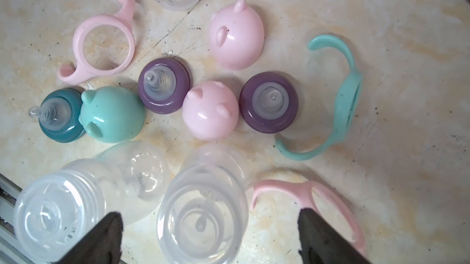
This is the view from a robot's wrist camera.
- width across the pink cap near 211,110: 6 centimeters
